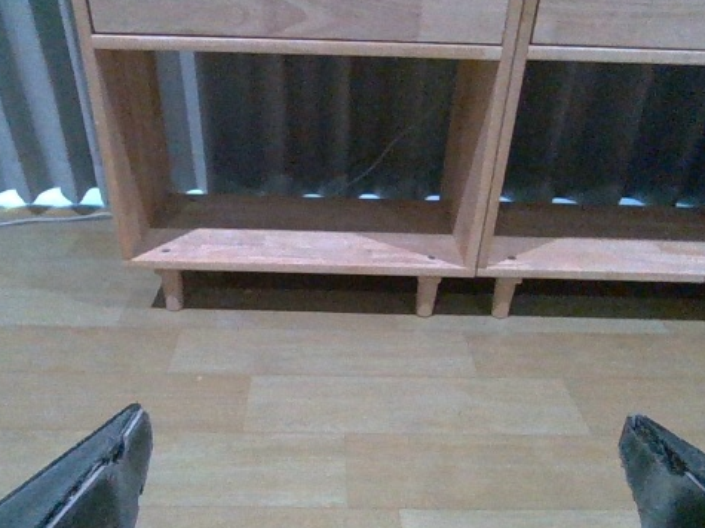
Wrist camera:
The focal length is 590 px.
the point at [499, 91] distance from viewpoint	35.0 inches
the point at [523, 22] distance from viewpoint	33.0 inches
lens-to-point at [201, 128] distance	47.1 inches
true distance the point at [321, 368] to the point at [523, 22]	23.4 inches
